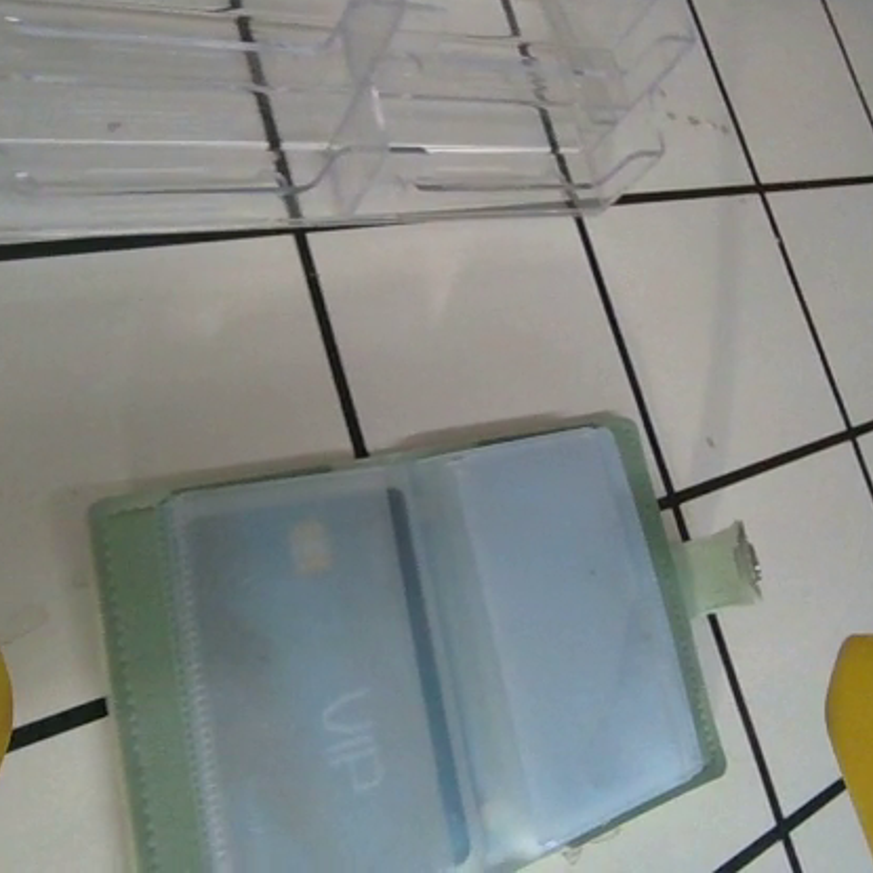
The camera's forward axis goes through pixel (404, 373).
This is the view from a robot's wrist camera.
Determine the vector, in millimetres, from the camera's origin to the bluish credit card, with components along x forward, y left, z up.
181, 23, -72

